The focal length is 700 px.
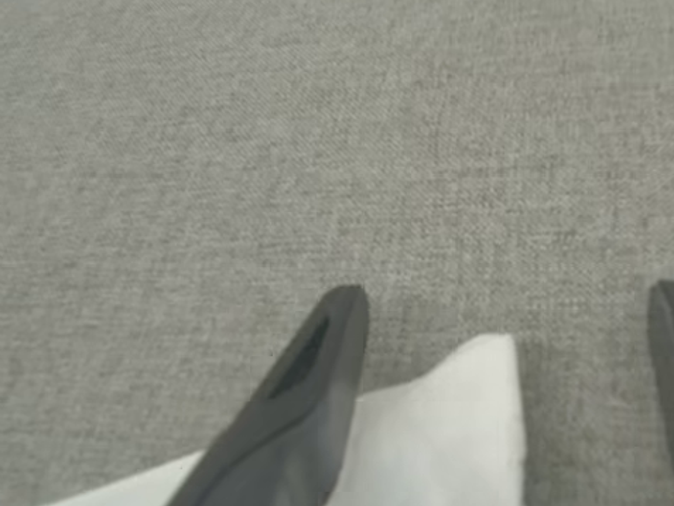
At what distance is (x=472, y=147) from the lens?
5.40 inches

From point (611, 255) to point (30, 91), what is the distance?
0.169m

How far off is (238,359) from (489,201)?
54 millimetres

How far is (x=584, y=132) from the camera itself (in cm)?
12.9

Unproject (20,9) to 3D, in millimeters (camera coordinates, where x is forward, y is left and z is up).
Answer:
(241, 99, 78)

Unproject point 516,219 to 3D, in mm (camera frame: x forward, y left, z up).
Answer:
(125, -33, 6)

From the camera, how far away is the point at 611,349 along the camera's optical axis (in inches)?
4.25

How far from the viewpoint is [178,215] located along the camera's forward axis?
0.163 meters

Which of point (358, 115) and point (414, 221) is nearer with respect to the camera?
point (414, 221)

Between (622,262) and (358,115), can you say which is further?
(358,115)

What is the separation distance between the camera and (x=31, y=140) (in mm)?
199

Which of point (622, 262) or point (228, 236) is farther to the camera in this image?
point (228, 236)

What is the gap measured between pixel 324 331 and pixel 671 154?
0.071m

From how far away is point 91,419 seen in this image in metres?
0.143

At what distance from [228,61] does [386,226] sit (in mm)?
76

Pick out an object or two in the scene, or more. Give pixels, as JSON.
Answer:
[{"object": "white sleeve", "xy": [442, 498]}]

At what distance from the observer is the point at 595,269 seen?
4.54 inches

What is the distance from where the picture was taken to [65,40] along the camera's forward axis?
0.723 ft
